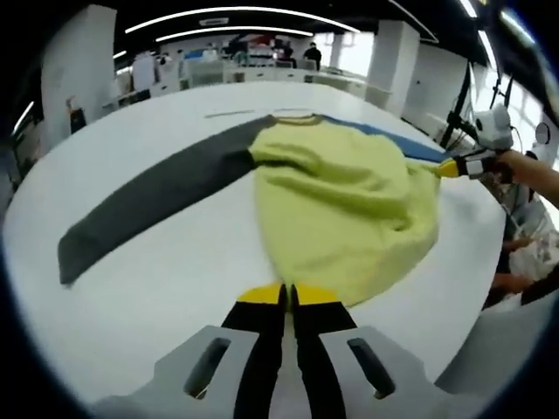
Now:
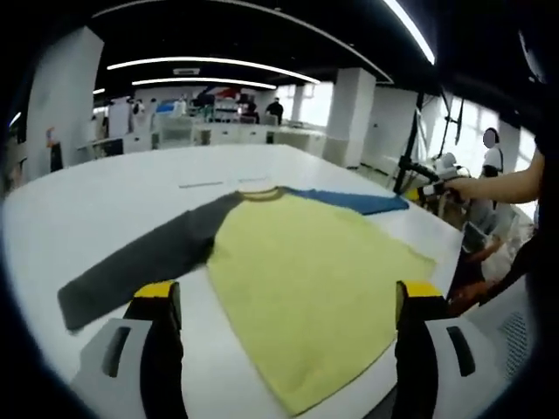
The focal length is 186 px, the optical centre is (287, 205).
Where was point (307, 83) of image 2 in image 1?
[346, 31]
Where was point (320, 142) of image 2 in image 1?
[361, 89]
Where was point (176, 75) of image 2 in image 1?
[203, 26]
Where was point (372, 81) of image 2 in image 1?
[416, 36]
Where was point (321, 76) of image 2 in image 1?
[361, 26]
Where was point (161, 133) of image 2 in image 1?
[190, 79]
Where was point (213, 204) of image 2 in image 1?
[241, 127]
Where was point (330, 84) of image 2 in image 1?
[371, 34]
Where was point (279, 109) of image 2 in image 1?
[317, 54]
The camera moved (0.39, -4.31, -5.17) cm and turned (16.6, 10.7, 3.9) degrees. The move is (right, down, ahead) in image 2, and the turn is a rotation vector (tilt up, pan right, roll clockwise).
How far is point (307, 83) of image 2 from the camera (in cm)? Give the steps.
Same point in image 1: (346, 31)
Lens distortion: too large to triangulate
Depth by eye ≈ 503.7 cm
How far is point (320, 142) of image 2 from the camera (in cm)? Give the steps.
Same point in image 1: (361, 89)
Lens distortion: too large to triangulate
Depth by eye ≈ 317.7 cm
